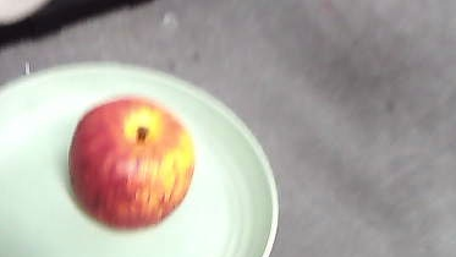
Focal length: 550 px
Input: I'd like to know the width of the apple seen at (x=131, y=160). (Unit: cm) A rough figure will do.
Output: About 7cm.
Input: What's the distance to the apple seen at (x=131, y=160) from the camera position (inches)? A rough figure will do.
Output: About 12in.
